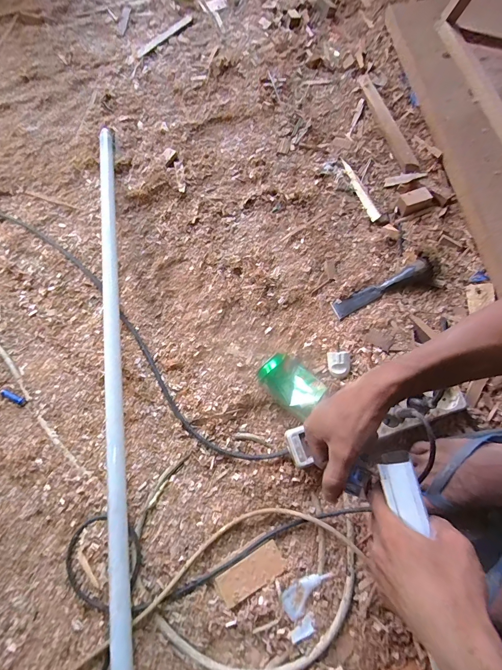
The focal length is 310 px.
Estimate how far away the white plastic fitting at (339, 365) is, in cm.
50.2
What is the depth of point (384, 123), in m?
0.65
